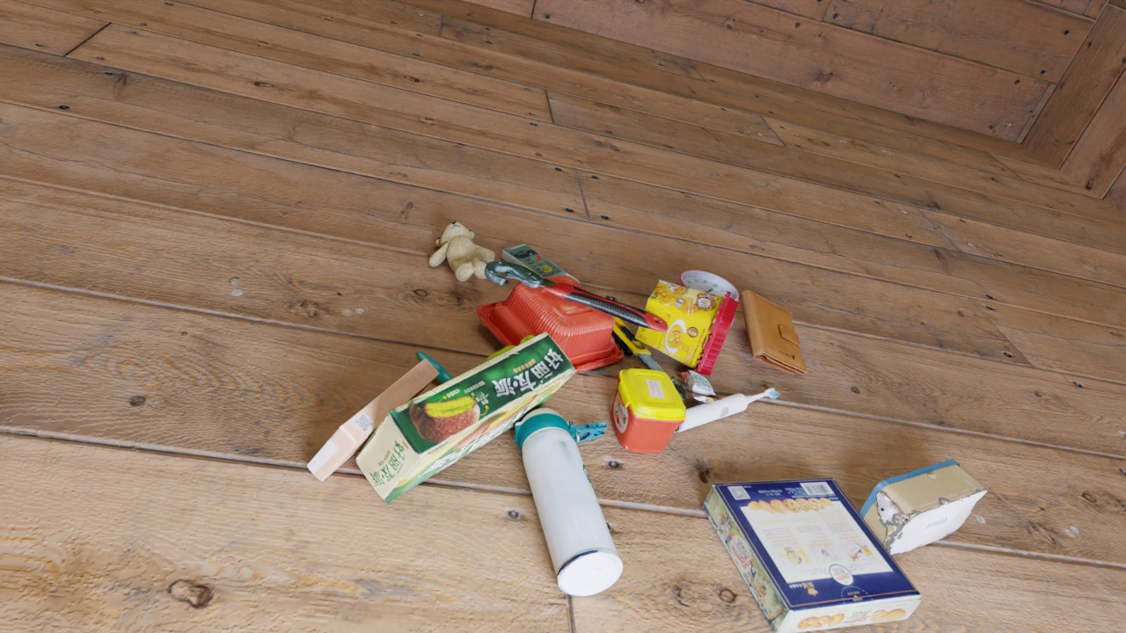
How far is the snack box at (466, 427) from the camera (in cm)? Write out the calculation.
Edges: (362, 472), (563, 352)
Actual size ≈ 25.8 cm
Size in the image = √((563 - 362)² + (472 - 352)²) = 234 px
Focal length ≈ 810 px
Depth = focal length · actual size / size in the image = 810 · 25.8 / 234 = 89.3 cm
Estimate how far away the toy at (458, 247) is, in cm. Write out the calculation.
Edges: (441, 233), (494, 260)
Actual size ≈ 9.1 cm
Size in the image = √((494 - 441)² + (260 - 233)²) = 59 px
Depth = focal length · actual size / size in the image = 810 · 9.1 / 59 = 124.9 cm
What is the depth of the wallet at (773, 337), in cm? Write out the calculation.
Edges: (741, 292), (805, 372)
Actual size ≈ 16.4 cm
Size in the image = √((805 - 741)² + (372 - 292)²) = 102 px
Depth = focal length · actual size / size in the image = 810 · 16.4 / 102 = 130.2 cm
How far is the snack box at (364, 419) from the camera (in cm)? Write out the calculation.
Edges: (311, 473), (431, 362)
Actual size ≈ 17.8 cm
Size in the image = √((431 - 311)² + (473 - 362)²) = 163 px
Depth = focal length · actual size / size in the image = 810 · 17.8 / 163 = 88.5 cm
